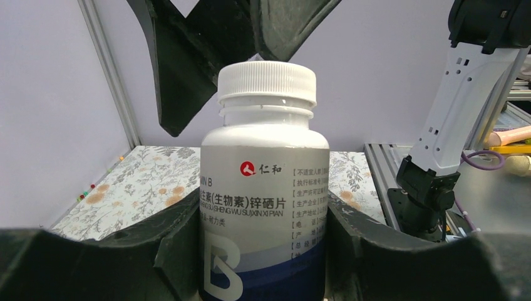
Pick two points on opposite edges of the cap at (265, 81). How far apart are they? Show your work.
True span ≈ 3.6 cm
Endpoints: (218, 79), (315, 84)
Span in pixels = √((315 − 218)² + (84 − 79)²) = 97 px
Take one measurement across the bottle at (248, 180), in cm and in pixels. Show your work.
True span ≈ 4.6 cm
Endpoints: (200, 180), (327, 180)
Span in pixels = 327 − 200 = 127 px
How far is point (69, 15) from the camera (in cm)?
63.6
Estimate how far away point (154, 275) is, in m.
0.066
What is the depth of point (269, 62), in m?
0.091
